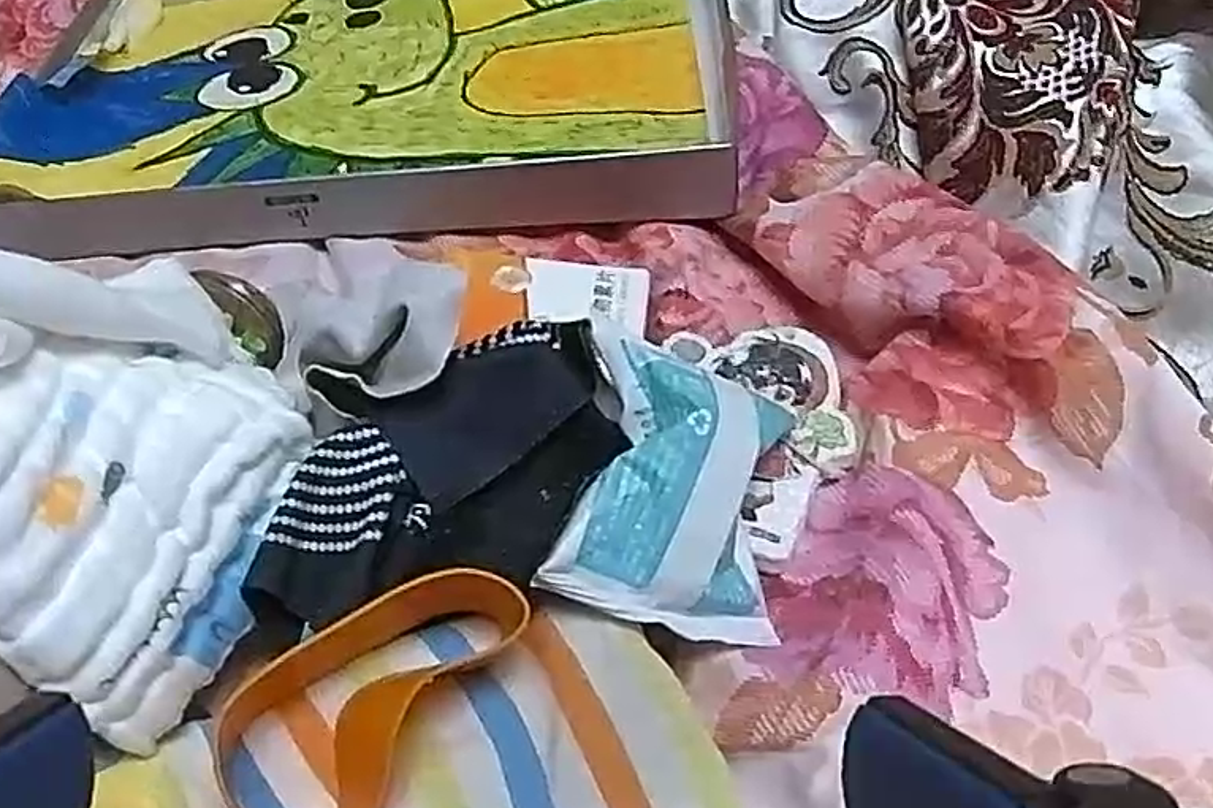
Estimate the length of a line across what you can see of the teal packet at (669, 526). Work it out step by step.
Actual span ≈ 7.4 cm
Edge pixels: (647, 624), (706, 371)
Span in pixels = √((706 − 647)² + (624 − 371)²) = 260 px
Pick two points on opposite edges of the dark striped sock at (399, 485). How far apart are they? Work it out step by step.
Actual span ≈ 10.6 cm
Edge pixels: (269, 518), (622, 429)
Span in pixels = √((622 − 269)² + (518 − 429)²) = 364 px
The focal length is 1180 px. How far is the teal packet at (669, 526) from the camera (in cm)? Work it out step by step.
Distance from the camera = focal length × actual span ÷ span in pixels = 1180 × 7.4 ÷ 260 = 33.6 cm
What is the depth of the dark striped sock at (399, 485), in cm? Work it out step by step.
Distance from the camera = focal length × actual span ÷ span in pixels = 1180 × 10.6 ÷ 364 = 34.4 cm
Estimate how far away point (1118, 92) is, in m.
0.389
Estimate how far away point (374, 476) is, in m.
0.343
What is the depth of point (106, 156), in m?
0.571
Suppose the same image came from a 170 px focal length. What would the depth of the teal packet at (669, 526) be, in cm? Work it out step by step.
Distance from the camera = focal length × actual span ÷ span in pixels = 170 × 7.4 ÷ 260 = 4.8 cm
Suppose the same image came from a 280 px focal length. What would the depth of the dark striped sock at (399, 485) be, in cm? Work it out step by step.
Distance from the camera = focal length × actual span ÷ span in pixels = 280 × 10.6 ÷ 364 = 8.2 cm
